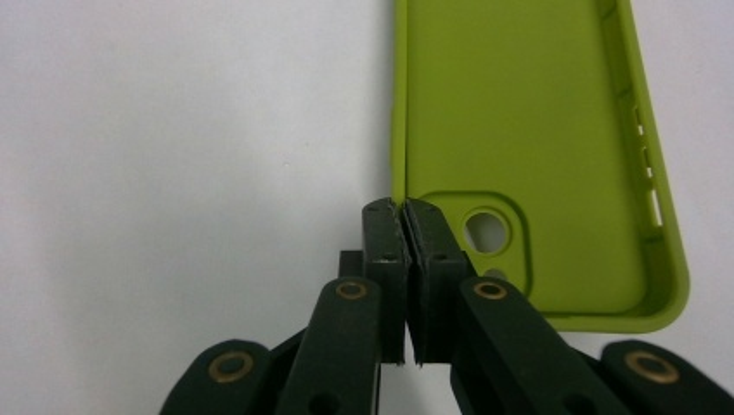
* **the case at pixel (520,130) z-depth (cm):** 10.4
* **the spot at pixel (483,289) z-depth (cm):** 6.9
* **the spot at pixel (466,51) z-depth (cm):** 11.6
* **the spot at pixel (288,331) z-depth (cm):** 11.5
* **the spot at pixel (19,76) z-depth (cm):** 11.4
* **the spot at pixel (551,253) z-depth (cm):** 9.4
